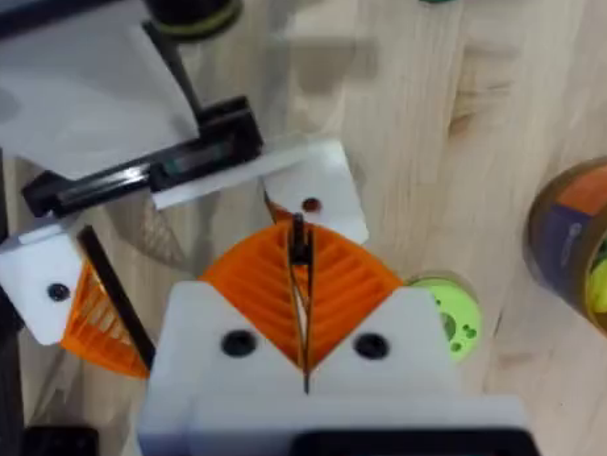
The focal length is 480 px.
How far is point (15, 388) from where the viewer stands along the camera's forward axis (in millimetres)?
1418

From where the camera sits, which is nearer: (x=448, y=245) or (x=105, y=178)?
(x=105, y=178)

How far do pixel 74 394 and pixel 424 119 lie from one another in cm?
40.9

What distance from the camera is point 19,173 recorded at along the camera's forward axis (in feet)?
1.250

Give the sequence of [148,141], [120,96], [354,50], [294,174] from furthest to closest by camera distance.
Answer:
1. [354,50]
2. [294,174]
3. [148,141]
4. [120,96]

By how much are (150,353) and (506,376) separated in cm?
38.3

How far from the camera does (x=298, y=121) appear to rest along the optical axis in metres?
0.390

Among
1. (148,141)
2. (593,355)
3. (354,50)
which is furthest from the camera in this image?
(593,355)

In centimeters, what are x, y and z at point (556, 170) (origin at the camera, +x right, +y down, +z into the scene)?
(22.2, -5.1, 42.8)

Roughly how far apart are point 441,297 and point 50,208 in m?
0.334

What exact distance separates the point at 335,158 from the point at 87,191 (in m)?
0.109

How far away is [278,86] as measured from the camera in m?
0.379

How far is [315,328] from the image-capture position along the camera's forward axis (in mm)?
149

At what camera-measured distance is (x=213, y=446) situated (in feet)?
0.334

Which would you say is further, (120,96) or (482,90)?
(482,90)

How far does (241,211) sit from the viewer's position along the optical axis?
0.410 m

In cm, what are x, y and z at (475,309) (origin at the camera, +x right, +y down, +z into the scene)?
(15.7, 7.4, 44.5)

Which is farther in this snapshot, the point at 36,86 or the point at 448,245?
the point at 448,245

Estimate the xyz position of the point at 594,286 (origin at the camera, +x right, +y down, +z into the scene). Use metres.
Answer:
(0.217, 0.044, 0.365)

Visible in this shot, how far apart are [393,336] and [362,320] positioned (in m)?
0.011

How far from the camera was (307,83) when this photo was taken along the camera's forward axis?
38.0 cm

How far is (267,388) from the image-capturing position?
4.83 inches

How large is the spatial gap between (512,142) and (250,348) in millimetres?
354
